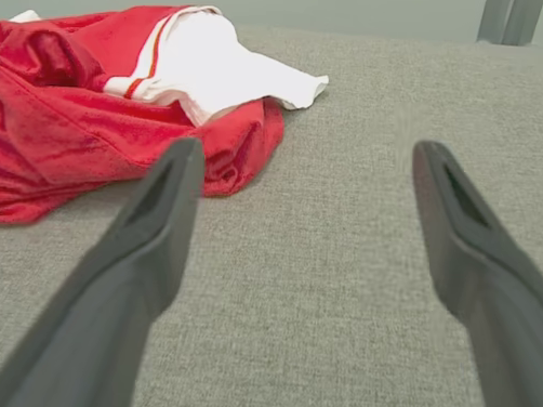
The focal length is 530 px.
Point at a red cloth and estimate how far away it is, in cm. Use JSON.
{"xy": [10, 139], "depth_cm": 23.1}
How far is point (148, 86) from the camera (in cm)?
27.3
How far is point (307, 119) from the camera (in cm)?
31.8
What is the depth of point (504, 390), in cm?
6.5
